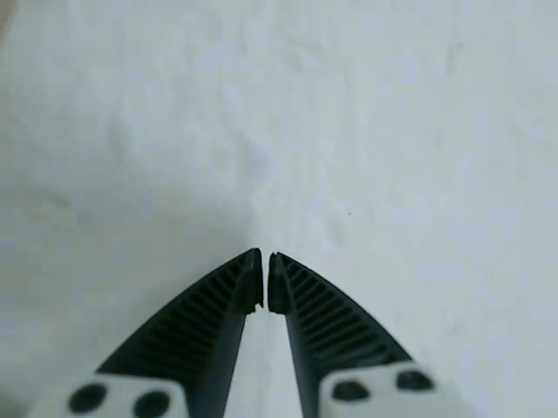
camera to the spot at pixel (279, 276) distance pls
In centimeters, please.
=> Roughly 11.1 cm.
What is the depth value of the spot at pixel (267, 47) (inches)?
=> I'd say 4.8 in.
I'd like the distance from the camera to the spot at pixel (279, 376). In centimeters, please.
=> The depth is 13.8 cm.
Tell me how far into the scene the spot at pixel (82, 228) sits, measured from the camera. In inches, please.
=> 4.5 in, roughly.
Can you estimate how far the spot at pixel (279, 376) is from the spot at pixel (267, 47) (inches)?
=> About 4.3 in.
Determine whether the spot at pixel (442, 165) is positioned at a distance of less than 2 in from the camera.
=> no
